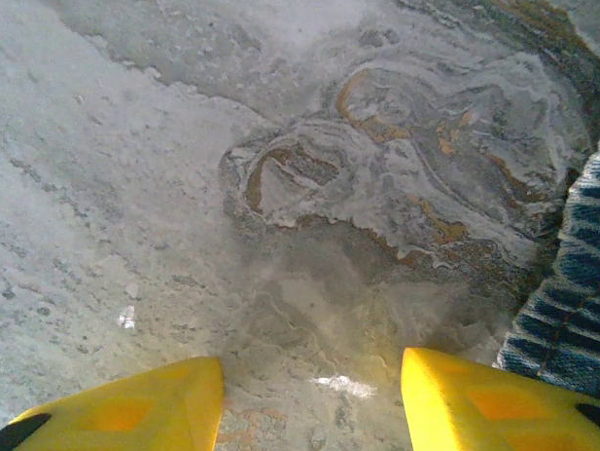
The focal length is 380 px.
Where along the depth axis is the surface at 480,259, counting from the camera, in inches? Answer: 3.5 in
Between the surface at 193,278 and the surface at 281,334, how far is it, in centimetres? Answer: 2.4 cm
